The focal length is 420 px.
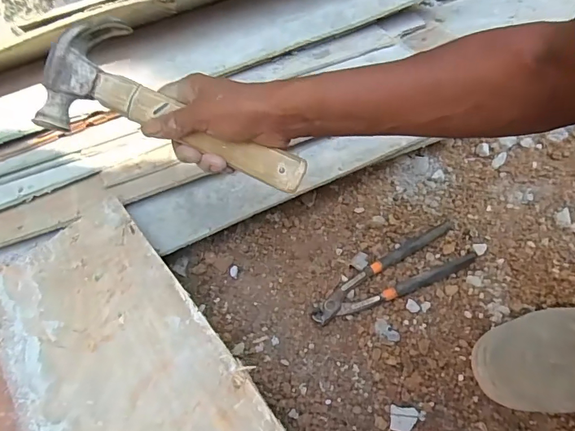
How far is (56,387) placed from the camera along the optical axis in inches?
15.96

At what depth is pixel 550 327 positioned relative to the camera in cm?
46.7

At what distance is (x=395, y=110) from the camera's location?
0.363 metres

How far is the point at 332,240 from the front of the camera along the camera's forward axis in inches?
22.78

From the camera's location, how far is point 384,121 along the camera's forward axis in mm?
369

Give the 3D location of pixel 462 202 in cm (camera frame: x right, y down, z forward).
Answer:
(25.2, -1.8, 60.8)

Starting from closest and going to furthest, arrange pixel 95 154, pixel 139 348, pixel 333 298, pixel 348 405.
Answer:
pixel 139 348, pixel 348 405, pixel 333 298, pixel 95 154

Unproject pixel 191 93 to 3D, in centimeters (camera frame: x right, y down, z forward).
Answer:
(-8.4, -10.7, 37.2)

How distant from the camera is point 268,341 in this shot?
51.8cm

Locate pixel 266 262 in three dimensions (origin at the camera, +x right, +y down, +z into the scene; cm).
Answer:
(-2.9, 6.4, 57.4)

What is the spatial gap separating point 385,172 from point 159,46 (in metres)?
0.413

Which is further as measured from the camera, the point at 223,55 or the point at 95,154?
the point at 223,55

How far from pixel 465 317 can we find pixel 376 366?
128mm

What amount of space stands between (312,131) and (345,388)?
0.972ft

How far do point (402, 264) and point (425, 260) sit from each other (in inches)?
1.23

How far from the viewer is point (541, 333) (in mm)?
463

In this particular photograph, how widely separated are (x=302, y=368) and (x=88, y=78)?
0.381 meters

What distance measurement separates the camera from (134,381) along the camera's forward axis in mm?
394

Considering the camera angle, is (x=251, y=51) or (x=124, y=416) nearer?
(x=124, y=416)

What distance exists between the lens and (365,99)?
0.361m

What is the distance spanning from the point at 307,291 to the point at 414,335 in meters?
0.141

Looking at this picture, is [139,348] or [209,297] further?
[209,297]

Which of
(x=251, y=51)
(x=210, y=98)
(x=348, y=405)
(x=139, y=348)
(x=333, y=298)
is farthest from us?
(x=251, y=51)
